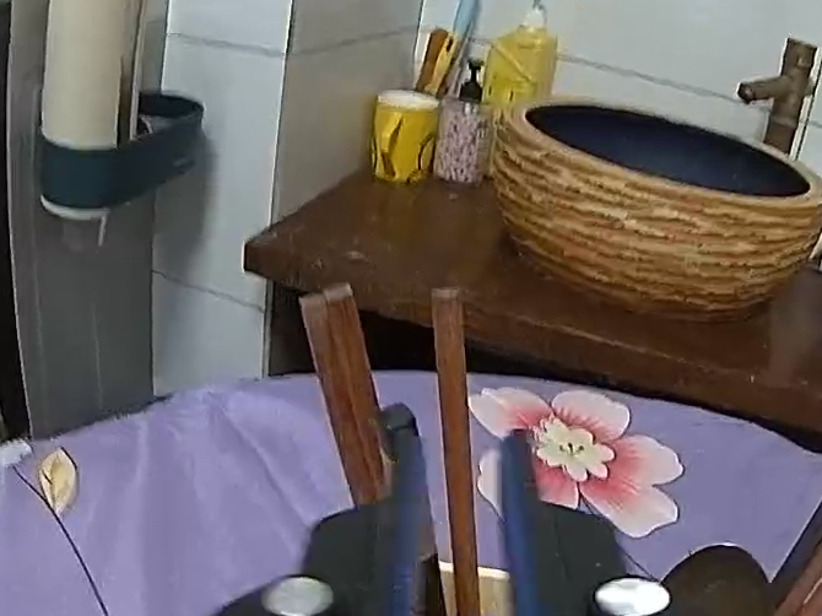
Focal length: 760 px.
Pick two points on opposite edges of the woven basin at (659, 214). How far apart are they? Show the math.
Physical size ≈ 35.7 cm
Edges: (487, 170), (810, 259)
Size in the image = sqrt((810 - 487)^2 + (259 - 170)^2) = 335 px
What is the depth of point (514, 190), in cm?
77.8
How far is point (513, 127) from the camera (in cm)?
77.6
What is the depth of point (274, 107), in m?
0.780
